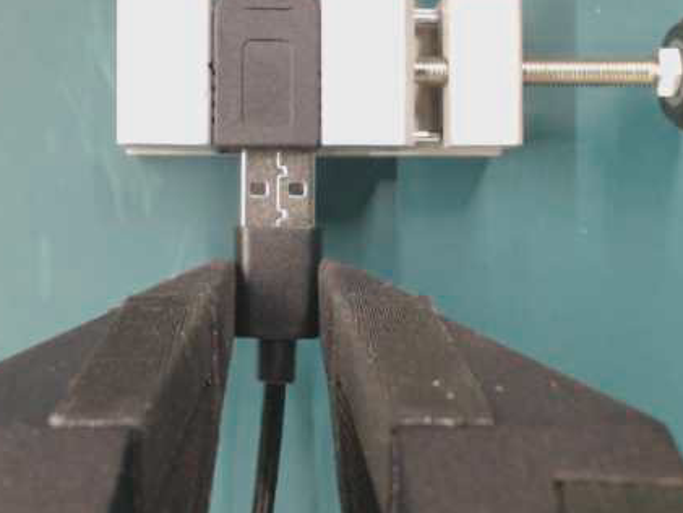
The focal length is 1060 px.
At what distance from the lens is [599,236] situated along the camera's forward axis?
191 mm

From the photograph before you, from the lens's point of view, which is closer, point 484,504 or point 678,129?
point 484,504

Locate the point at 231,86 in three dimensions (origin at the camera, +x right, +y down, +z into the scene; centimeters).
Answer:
(-1.6, -2.5, 15.5)

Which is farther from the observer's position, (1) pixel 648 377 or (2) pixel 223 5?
(1) pixel 648 377

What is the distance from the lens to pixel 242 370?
183 mm

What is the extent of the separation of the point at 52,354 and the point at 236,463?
86 millimetres

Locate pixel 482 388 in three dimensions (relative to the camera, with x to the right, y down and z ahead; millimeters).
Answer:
(13, 12, 94)

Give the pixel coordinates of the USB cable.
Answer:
(276,281)

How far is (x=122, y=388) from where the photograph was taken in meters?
0.09

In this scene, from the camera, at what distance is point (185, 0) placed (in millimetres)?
155

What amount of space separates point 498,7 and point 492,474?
104 mm

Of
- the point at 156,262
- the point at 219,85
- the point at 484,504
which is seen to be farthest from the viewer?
the point at 156,262

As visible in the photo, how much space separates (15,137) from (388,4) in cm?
6.8

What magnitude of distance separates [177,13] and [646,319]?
9.8 centimetres

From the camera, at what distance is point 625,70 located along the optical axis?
173mm

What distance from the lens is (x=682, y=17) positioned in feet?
0.64

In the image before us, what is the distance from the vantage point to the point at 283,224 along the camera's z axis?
0.17 m

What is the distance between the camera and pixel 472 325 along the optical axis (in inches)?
7.39
